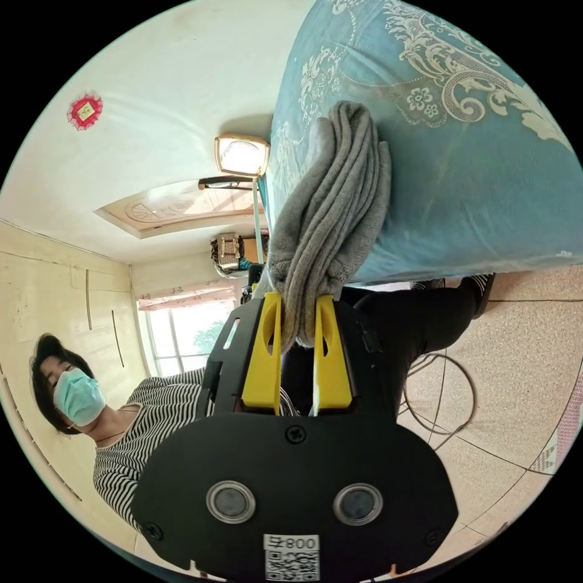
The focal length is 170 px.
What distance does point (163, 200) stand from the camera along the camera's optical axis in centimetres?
137.9

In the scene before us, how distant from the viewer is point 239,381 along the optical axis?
6.3 centimetres

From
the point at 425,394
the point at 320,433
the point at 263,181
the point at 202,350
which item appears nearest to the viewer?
the point at 320,433

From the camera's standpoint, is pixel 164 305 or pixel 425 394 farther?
pixel 164 305

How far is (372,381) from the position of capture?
62mm

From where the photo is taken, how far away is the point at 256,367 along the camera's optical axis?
6.9 cm

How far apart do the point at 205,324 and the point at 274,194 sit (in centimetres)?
306.0

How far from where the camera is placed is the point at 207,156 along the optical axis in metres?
0.944

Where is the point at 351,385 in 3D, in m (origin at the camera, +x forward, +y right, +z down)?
(0.062, 0.024, 0.037)

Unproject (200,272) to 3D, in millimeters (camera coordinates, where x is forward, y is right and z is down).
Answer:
(2992, -1674, -364)

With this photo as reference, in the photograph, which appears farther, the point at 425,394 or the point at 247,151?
the point at 247,151

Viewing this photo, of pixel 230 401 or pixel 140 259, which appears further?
pixel 140 259

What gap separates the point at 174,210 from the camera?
5.440ft

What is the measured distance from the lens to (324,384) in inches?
2.50

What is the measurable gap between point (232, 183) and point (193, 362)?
134.53 inches

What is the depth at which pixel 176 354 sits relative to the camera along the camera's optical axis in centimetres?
311.5

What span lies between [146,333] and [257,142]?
12.937 ft

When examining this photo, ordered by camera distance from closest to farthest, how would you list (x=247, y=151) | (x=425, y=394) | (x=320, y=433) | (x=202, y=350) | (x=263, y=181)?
(x=320, y=433) < (x=425, y=394) < (x=247, y=151) < (x=263, y=181) < (x=202, y=350)

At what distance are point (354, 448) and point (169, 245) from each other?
319.8 centimetres

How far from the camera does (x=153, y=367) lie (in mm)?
2869

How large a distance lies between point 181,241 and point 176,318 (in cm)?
163.7

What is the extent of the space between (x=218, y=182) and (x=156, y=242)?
1.718 m

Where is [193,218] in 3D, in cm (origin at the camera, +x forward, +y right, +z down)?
(198.3, -127.9, -95.0)
